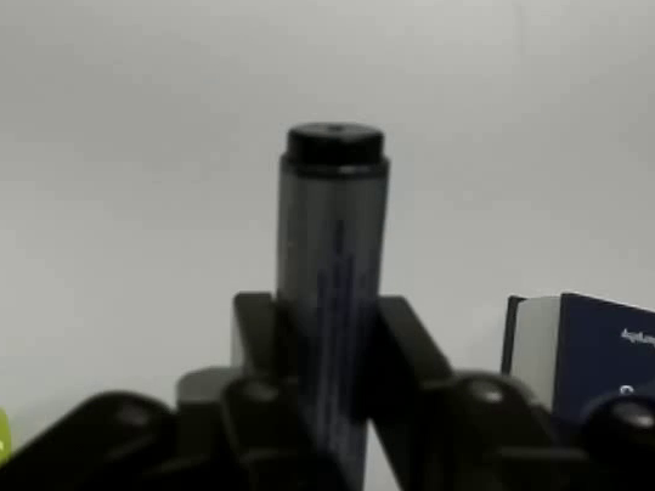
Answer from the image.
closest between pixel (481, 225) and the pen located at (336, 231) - the pen located at (336, 231)
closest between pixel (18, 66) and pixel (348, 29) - pixel (18, 66)
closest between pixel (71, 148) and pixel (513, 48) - pixel (71, 148)
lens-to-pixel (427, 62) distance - 49 cm
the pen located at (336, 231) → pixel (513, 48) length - 39 cm
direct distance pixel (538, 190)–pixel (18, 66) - 28 cm
